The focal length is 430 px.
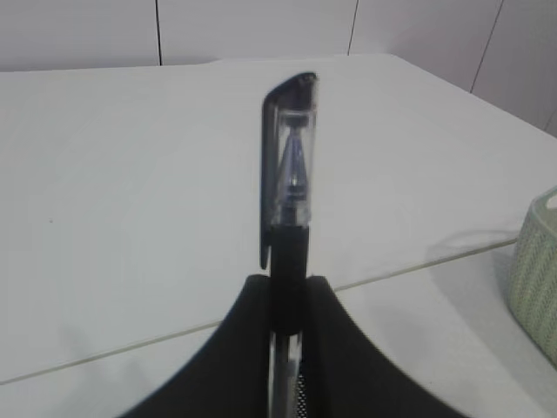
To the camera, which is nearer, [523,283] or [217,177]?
[523,283]

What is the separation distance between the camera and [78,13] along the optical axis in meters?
0.688

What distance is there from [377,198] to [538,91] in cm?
111.3

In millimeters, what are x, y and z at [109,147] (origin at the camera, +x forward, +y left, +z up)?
(515, 202, 56)

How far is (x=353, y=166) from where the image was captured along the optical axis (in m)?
0.528

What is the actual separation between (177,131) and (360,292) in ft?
1.094

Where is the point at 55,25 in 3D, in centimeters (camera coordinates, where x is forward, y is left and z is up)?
(68.4, 35.4, 26.7)

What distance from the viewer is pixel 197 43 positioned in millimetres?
790

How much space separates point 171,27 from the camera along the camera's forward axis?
757 millimetres

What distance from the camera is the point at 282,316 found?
116 mm

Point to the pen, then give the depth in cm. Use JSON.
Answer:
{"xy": [289, 186], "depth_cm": 10.5}

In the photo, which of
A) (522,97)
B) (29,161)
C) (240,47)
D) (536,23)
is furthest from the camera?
(522,97)

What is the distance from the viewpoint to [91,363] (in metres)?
0.280

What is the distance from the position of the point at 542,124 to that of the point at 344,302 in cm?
136.8

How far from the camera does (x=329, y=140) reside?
581 mm

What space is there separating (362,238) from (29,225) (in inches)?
12.03

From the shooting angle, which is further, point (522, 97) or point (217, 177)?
point (522, 97)

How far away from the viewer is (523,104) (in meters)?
1.305
